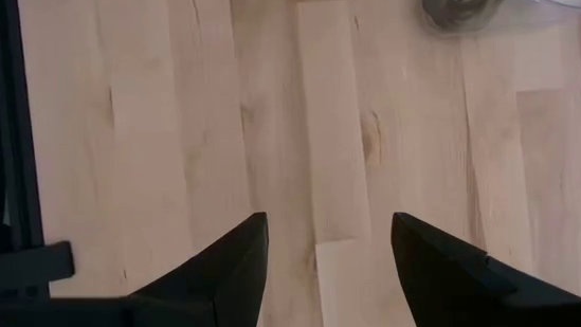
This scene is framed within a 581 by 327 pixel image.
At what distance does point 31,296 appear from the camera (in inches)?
9.69

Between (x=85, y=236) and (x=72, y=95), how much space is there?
0.105m

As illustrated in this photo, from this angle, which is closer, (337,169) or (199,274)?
(199,274)

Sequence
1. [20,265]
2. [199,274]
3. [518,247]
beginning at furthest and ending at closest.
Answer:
[518,247]
[20,265]
[199,274]

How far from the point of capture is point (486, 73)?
0.282m

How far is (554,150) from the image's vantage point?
11.26 inches

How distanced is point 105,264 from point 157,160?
86mm

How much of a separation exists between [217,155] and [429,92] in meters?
0.178

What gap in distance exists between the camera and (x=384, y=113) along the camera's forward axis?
0.274 metres

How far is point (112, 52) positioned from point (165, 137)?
74mm

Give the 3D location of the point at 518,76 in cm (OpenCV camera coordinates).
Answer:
(19.5, -7.4, 28.5)

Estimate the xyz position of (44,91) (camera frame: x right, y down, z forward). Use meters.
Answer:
(-0.180, -0.053, 0.256)

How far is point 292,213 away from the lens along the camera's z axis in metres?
0.267

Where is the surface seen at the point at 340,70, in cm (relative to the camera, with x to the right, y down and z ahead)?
(4.0, -7.4, 27.2)

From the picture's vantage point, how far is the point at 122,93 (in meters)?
0.260

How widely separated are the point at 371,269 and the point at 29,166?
0.269 meters

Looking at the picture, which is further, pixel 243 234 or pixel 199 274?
pixel 243 234

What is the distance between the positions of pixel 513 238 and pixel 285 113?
220 millimetres

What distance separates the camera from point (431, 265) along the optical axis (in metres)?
0.079

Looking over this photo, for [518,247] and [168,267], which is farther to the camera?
[518,247]

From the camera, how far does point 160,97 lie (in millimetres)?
262

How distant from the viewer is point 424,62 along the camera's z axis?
278 mm

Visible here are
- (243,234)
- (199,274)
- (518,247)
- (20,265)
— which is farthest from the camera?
(518,247)
